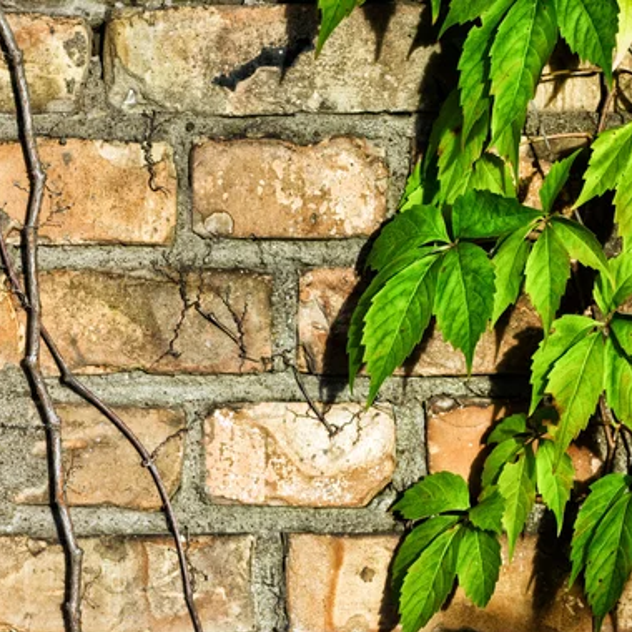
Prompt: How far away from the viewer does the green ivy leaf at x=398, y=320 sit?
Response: Approx. 40.5 inches

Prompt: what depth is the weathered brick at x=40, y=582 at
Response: Approx. 43.4 inches

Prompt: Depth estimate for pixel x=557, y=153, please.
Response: Approx. 43.1 inches

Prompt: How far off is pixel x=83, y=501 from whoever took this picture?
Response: Approx. 43.3 inches

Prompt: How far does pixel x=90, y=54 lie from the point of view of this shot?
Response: Approx. 43.0 inches

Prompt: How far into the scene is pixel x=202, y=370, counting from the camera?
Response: Approx. 43.2 inches

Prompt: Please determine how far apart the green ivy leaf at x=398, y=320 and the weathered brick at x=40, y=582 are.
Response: Approx. 11.7 inches

